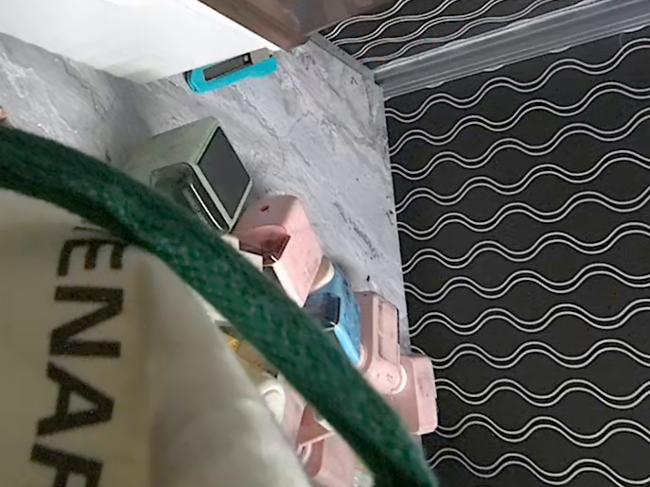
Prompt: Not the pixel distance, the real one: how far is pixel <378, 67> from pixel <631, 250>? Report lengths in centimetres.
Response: Around 39.8 cm

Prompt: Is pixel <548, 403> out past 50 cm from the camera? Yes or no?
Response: Yes

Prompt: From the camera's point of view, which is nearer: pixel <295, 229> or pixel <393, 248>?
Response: Pixel <295, 229>

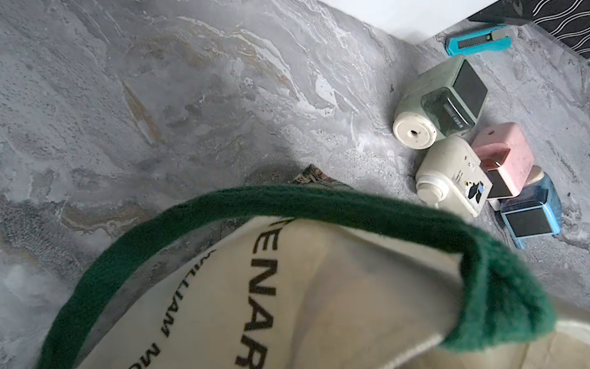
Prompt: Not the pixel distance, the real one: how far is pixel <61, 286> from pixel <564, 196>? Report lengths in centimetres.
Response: Around 74.1 cm

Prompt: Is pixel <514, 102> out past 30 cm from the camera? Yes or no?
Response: Yes

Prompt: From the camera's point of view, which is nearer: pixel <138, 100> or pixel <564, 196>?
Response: Pixel <138, 100>

